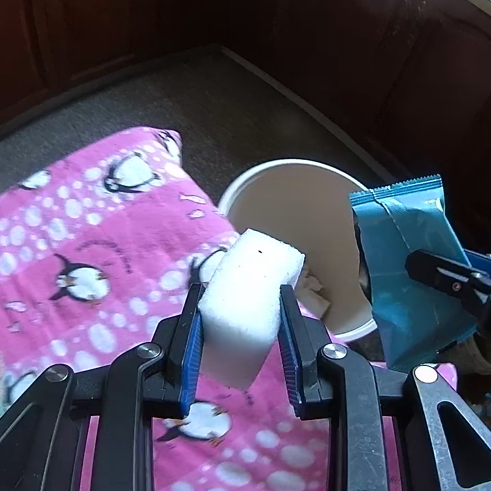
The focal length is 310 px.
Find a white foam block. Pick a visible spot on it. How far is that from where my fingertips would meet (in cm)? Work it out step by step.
Where the fingertips would meet: pixel (239, 302), depth ≈ 13.1 cm
White foam block: pixel (240, 304), depth ≈ 10.3 cm
Forward = object depth - fingertip depth = 10.3 - 13.1 = -2.8 cm
Right of the fingertips ≈ 0.0 cm
Down from the fingertips ≈ -0.7 cm
Total distance = √(forward² + right² + down²) = √((-2.8)² + 0.0² + (-0.7)²) = 2.9 cm
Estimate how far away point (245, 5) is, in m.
1.086
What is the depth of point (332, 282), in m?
0.571
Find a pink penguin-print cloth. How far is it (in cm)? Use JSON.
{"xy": [69, 268], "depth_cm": 22.8}
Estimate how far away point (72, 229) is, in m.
0.246
